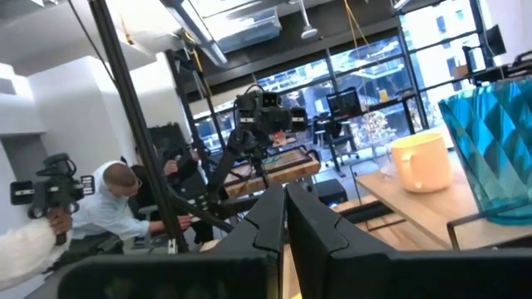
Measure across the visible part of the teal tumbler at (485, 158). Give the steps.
Actual size ~ 15.1 cm
Opposite edges: (485, 86), (485, 212)
Size in the image = 212 - 86 = 126 px
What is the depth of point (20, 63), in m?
3.354
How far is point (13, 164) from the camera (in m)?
3.386
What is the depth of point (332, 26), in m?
4.277
